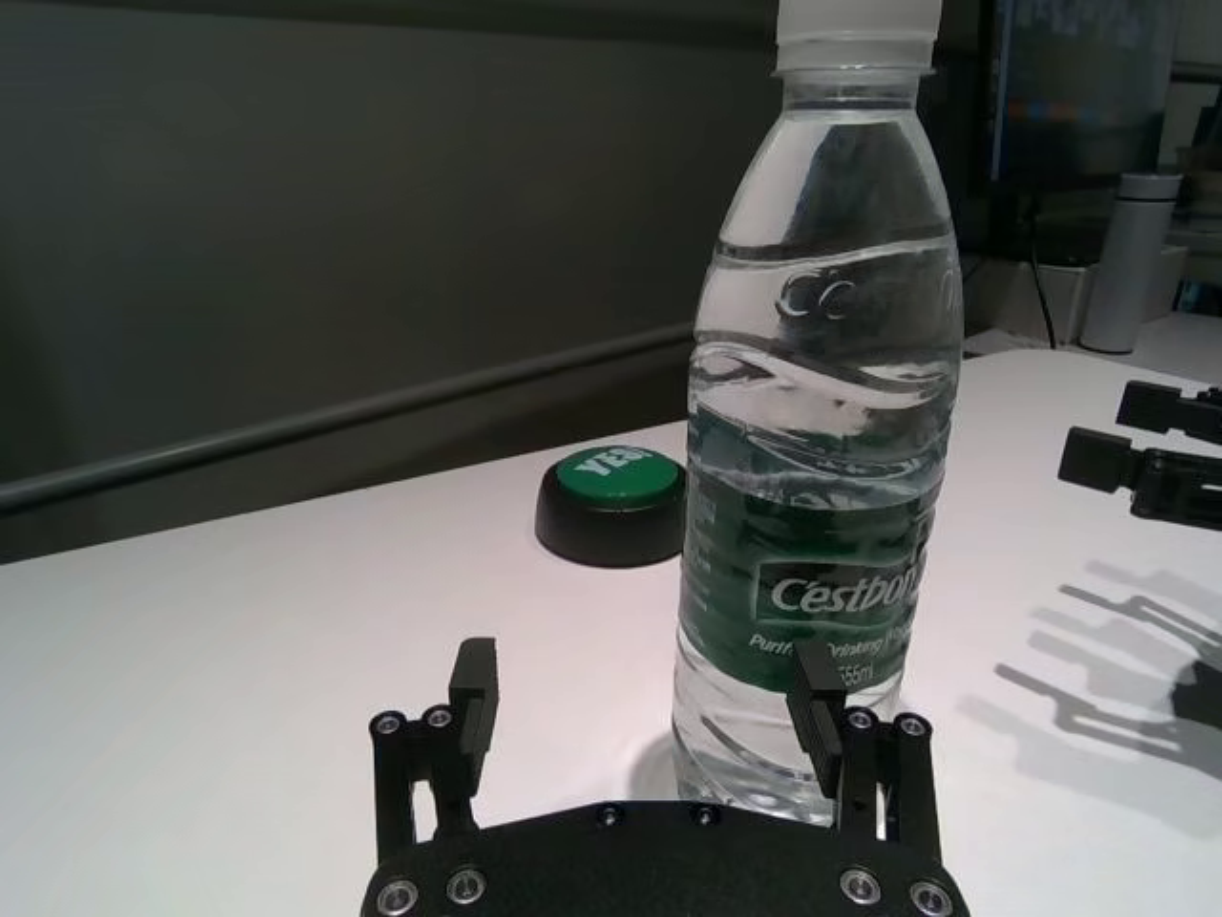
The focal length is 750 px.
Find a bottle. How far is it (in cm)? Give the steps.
Position in the image: (829, 323)
Edges: (690, 384), (949, 421)
Size in pixels = √((949 - 690)² + (421 - 384)²) = 262 px
Real size ≈ 6.1 cm
Distance = focal length × real size / size in pixels = 750 × 6.1 / 262 = 17.5 cm
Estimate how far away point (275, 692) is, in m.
0.30
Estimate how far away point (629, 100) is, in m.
1.03
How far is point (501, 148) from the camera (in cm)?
94.4
